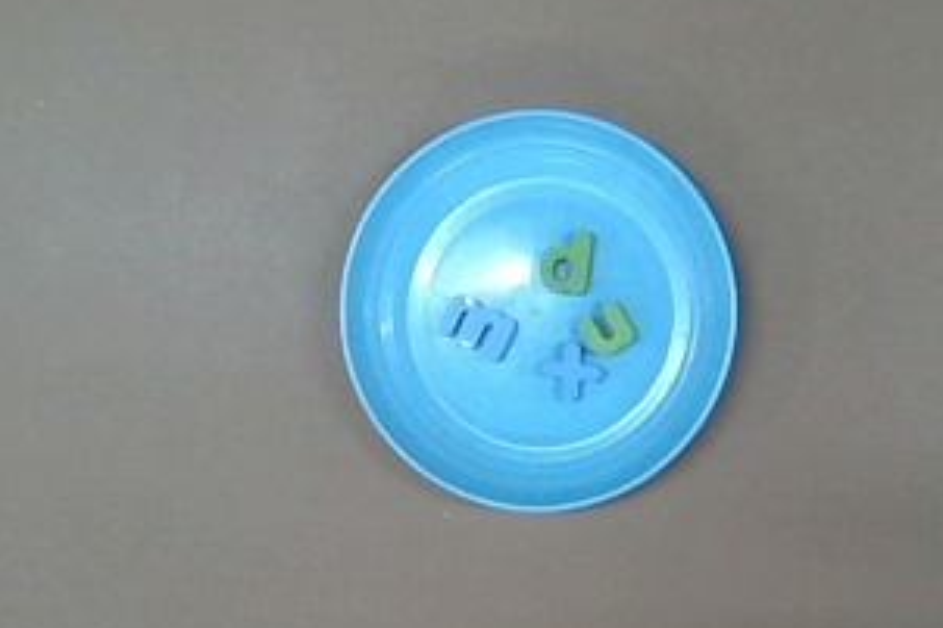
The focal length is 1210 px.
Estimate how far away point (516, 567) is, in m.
0.644
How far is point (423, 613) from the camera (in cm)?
65.0
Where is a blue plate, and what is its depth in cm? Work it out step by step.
Location: (654, 420)
Endpoints: (338, 310), (738, 310)
Span in the image = 738 − 338 = 400 px
Real span ≈ 20.1 cm
Depth = focal length × real span / span in the image = 1210 × 20.1 / 400 = 60.8 cm
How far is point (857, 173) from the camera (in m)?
0.611
